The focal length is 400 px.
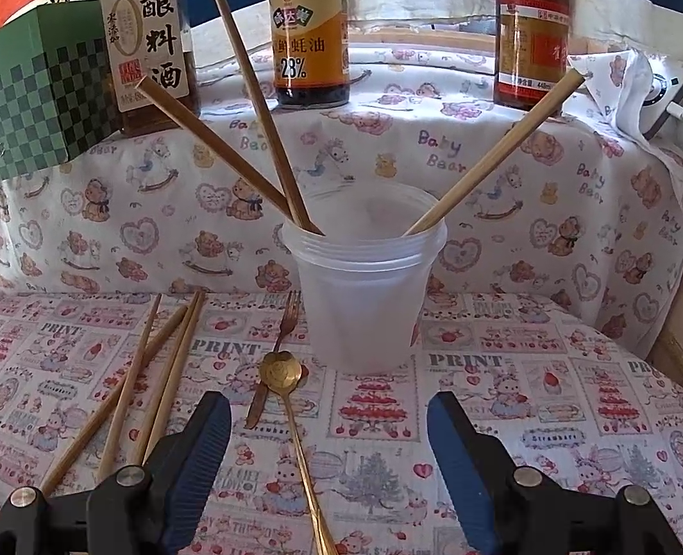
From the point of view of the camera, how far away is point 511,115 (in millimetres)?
258

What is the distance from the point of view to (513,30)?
0.800ft

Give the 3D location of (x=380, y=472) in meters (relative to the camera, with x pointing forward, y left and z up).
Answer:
(0.194, -0.022, -0.105)

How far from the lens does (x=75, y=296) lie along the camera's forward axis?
339mm

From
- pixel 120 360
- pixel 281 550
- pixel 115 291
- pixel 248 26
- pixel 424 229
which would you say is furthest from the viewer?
pixel 115 291

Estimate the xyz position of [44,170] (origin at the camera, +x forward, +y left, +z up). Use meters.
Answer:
(0.264, 0.259, 0.098)

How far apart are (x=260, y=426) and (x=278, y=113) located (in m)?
0.215

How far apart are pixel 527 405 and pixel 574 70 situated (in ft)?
0.648

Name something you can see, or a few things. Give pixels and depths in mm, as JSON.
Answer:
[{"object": "worktop", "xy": [555, 442], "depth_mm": 199}, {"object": "gold spoon", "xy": [308, 480], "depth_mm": 190}, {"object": "small fork", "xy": [287, 323], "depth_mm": 303}, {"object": "green checked box", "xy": [22, 102], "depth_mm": 207}, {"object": "translucent cup", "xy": [363, 288], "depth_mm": 211}]

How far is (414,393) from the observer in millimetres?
241

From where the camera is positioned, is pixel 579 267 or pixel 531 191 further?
pixel 579 267

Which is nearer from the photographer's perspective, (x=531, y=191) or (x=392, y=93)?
(x=531, y=191)

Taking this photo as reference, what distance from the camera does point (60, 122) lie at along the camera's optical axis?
0.733ft

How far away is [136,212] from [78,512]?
0.277 metres

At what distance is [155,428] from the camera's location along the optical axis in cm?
20.8

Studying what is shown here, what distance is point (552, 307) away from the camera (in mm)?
310

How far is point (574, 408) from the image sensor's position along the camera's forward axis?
0.720 feet

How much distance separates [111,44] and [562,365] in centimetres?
41.3
